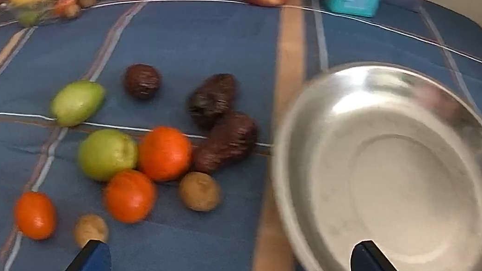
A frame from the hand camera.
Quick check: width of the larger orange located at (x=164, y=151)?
36 mm wide.
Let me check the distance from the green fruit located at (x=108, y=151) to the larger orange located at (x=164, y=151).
Straight line: 40 mm.
